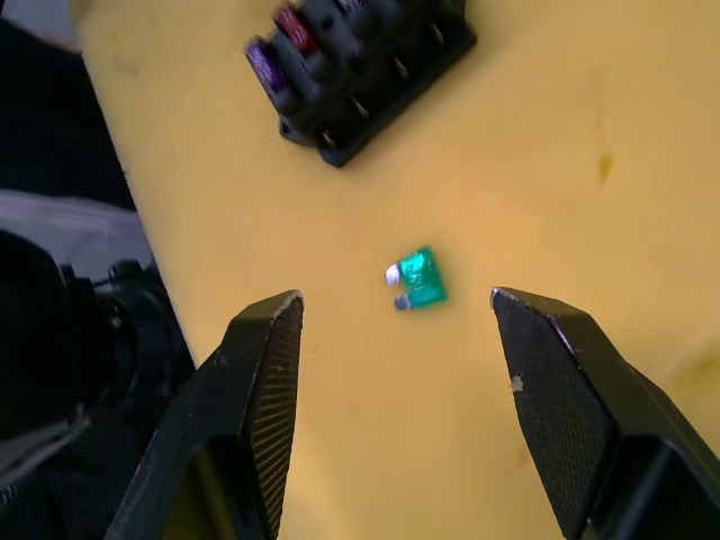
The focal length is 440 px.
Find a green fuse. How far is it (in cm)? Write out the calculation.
Location: (417, 278)
Edges: (407, 257), (423, 306)
Size in the image = sqrt((423 - 407)**2 + (306 - 257)**2) = 52 px
True size ~ 1.6 cm
Distance from the camera = focal length * true size / size in the image = 440 * 1.6 / 52 = 13.5 cm
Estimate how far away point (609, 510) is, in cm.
6.3
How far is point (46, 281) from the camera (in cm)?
25.1
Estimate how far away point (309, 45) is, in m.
0.134
